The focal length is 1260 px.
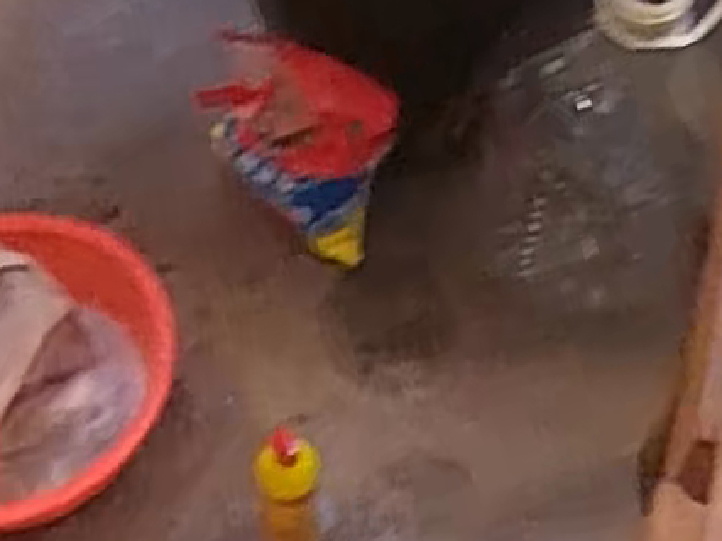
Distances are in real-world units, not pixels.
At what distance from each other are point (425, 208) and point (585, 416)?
34.0cm

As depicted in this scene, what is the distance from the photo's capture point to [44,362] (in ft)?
4.806

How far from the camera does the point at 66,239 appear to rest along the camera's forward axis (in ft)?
4.773

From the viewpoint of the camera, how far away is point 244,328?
165.7cm

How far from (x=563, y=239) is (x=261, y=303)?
40.2cm

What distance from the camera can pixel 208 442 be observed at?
1470 mm

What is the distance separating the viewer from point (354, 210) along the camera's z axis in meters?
1.614

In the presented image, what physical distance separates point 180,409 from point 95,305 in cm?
15.6

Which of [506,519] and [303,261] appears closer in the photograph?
[506,519]

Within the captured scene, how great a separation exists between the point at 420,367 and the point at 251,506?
0.936ft

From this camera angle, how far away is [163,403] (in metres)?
1.477

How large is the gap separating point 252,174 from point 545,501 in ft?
1.784

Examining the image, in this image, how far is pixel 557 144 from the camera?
4.906 feet

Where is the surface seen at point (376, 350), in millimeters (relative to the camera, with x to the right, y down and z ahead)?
(18, 99, 1599)

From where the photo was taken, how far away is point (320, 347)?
162.7 centimetres

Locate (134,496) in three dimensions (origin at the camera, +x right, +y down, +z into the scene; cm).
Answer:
(-25.7, 25.3, 144.5)

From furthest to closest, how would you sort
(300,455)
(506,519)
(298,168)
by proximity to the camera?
(298,168) → (506,519) → (300,455)

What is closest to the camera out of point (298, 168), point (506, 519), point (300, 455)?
point (300, 455)

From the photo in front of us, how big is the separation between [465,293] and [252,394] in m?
0.301

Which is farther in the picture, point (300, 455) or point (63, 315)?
point (63, 315)

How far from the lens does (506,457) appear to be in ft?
4.900

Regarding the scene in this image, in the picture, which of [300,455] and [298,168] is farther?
[298,168]

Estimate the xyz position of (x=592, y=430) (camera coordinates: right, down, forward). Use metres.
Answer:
(0.265, 0.181, 1.491)
